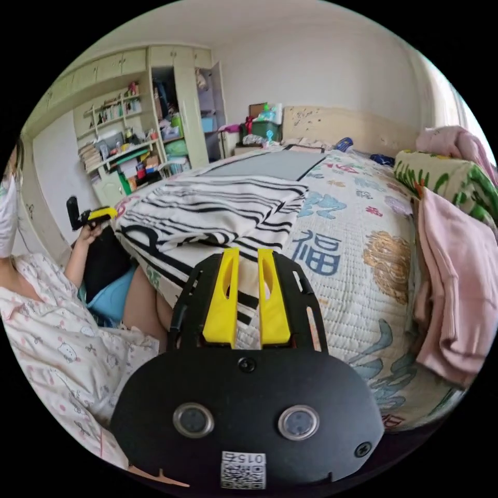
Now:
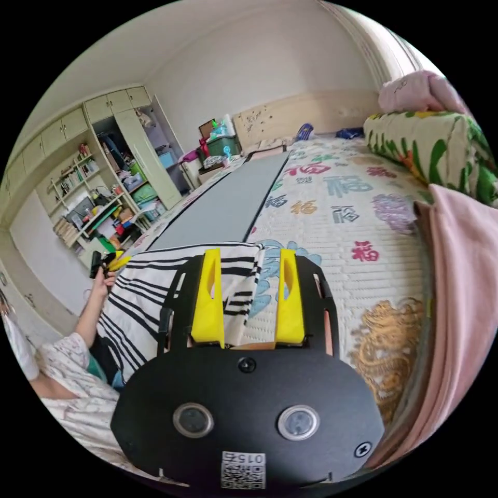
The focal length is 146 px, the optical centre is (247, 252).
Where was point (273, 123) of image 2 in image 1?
[319, 126]
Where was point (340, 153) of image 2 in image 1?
[369, 169]
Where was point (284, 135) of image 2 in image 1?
[325, 140]
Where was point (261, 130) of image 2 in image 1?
[306, 128]
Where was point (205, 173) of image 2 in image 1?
[241, 148]
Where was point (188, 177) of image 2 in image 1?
[222, 147]
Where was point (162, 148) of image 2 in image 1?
[207, 112]
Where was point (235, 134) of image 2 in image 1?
[281, 123]
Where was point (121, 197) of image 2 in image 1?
[154, 143]
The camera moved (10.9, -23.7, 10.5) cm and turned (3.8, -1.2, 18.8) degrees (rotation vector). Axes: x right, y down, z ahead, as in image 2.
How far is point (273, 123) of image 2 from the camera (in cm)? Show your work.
In image 1: (319, 126)
Lens distortion: too large to triangulate
Depth ~ 184.9 cm
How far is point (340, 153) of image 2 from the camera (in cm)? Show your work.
In image 1: (369, 169)
Lens distortion: too large to triangulate
Depth ~ 80.6 cm
